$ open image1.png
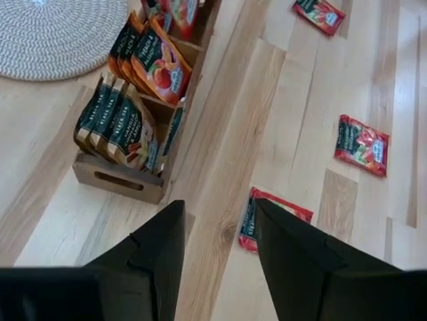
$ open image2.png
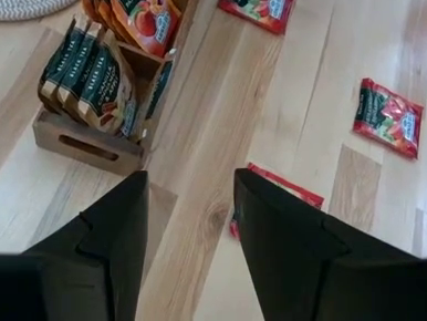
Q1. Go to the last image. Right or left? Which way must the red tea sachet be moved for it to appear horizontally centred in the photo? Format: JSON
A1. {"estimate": "left"}

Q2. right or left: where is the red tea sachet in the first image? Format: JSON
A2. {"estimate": "right"}

